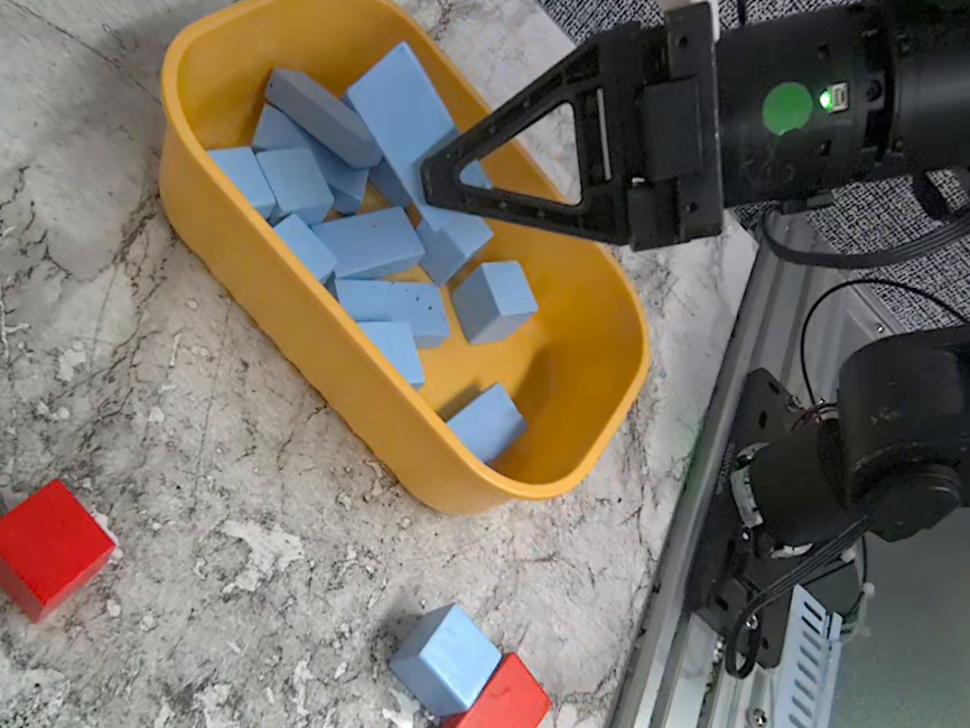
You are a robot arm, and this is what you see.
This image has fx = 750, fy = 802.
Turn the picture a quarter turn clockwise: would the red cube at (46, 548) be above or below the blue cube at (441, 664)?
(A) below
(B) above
B
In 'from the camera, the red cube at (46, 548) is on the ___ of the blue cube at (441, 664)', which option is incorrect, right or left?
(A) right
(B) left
A
